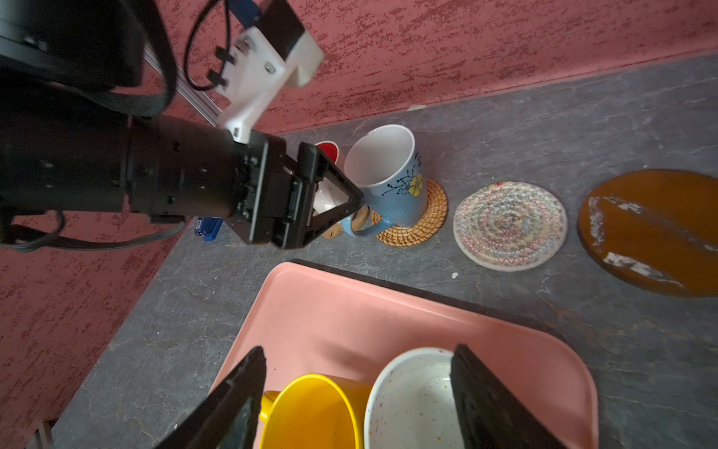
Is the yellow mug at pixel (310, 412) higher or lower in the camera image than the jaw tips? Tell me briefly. In the camera image, the yellow mug at pixel (310, 412) appears lower than the jaw tips.
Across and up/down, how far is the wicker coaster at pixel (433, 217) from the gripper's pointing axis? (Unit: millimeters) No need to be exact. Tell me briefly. It's 104 mm right and 57 mm down.
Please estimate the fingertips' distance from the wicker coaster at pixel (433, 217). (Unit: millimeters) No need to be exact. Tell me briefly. 255 mm.
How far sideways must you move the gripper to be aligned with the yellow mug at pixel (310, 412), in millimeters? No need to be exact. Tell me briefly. Estimate: 35 mm left.
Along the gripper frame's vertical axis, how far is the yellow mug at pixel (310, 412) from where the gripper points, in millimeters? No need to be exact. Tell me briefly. Estimate: 147 mm down.
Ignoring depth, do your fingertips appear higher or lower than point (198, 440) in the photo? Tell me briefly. The fingertips are higher in the photo.
